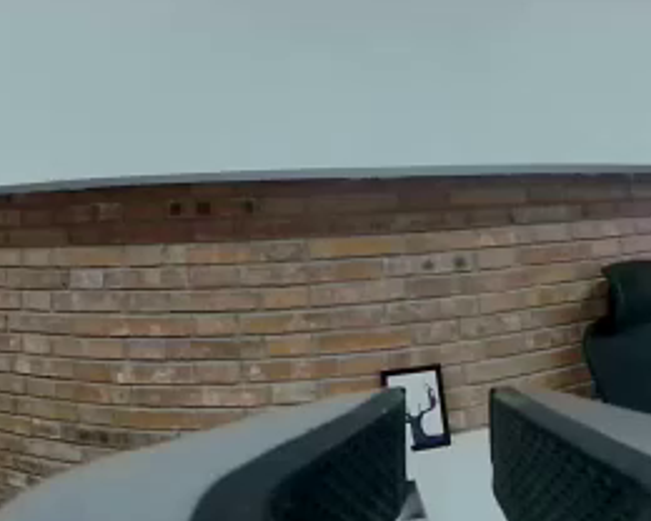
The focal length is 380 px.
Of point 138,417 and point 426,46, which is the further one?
point 138,417

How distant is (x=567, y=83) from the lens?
0.803 m

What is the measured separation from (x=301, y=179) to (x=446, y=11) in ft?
1.958

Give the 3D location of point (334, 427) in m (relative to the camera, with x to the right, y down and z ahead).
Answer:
(0.001, 0.042, 0.095)

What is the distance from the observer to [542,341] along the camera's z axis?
2.992ft

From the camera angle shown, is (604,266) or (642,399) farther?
(604,266)

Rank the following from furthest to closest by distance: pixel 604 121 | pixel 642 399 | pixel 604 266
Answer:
pixel 604 266, pixel 604 121, pixel 642 399

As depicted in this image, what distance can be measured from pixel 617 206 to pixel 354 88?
34.06 inches

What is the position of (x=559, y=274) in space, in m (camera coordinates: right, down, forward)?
(0.642, 0.055, 0.918)

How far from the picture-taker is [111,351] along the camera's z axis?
1.006m

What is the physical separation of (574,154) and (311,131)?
66.9 centimetres

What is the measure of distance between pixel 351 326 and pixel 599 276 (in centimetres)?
72.8

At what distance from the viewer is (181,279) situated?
39.43 inches

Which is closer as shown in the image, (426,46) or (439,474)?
(439,474)

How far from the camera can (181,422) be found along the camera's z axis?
0.980m

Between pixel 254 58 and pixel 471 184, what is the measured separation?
2.136 feet

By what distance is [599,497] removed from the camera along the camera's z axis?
5.8cm

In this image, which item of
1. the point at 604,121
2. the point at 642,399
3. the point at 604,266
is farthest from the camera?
the point at 604,266

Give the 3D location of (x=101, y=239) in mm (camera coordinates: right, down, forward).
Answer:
(-608, -44, 1026)

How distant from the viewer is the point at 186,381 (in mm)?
985

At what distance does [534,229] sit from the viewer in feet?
3.056

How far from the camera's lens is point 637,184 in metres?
0.906

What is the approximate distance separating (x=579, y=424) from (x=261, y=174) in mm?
857
